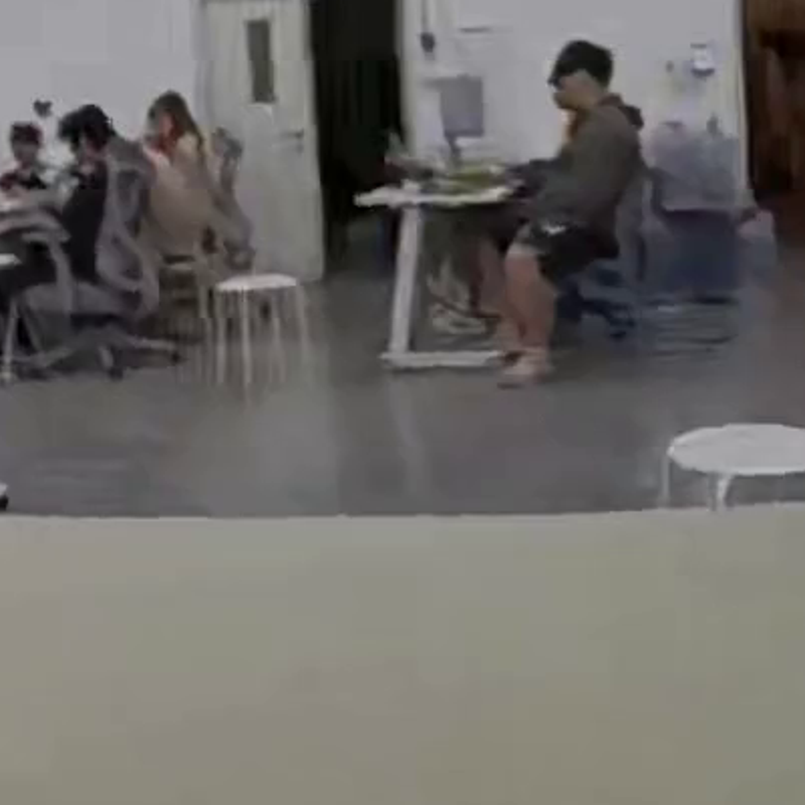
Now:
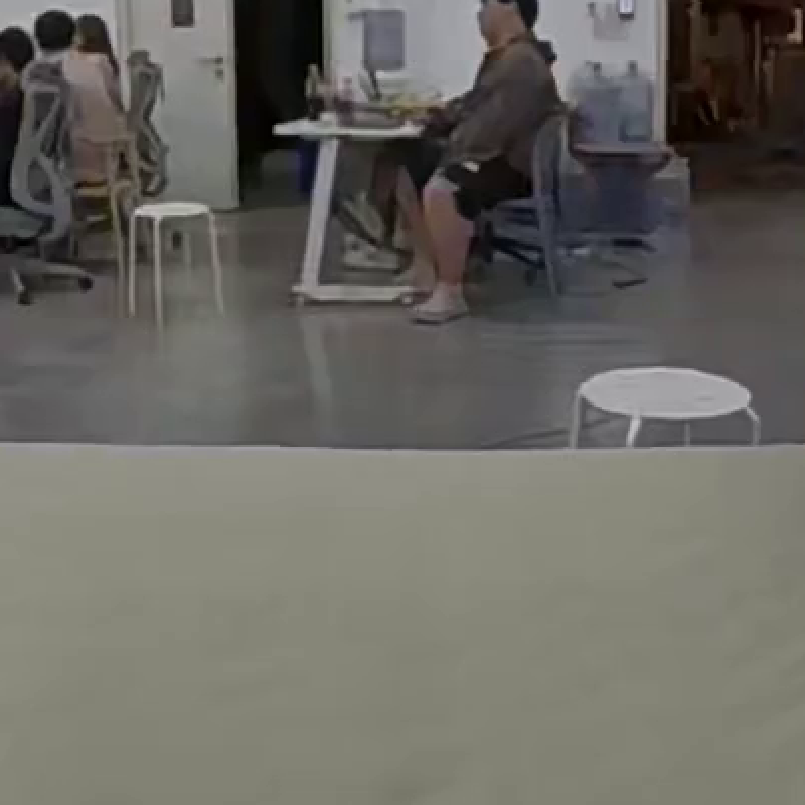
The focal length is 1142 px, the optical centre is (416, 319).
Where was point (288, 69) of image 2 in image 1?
[368, 139]
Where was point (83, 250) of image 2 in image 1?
[171, 324]
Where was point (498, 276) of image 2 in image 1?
[586, 338]
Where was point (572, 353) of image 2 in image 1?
[661, 412]
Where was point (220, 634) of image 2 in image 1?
[308, 703]
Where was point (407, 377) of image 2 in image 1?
[497, 441]
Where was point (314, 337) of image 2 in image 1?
[404, 404]
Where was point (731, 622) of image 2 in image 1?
out of view
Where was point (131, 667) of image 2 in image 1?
[220, 736]
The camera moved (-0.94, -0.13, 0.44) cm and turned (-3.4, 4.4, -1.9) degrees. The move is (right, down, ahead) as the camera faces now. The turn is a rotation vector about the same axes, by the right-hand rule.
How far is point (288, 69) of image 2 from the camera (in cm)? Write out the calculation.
Match in image 1: (368, 139)
Lens distortion: small
With the camera's turn undone = (368, 139) rotated by (3.4, -4.4, 1.9) degrees = (286, 64)
Shift in y = 64 - 69 = -5 px, too small to triangulate
Estimated depth ≈ 748.9 cm
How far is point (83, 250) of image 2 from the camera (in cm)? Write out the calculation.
Match in image 1: (171, 324)
Lens distortion: too large to triangulate
Estimated depth ≈ 552.7 cm
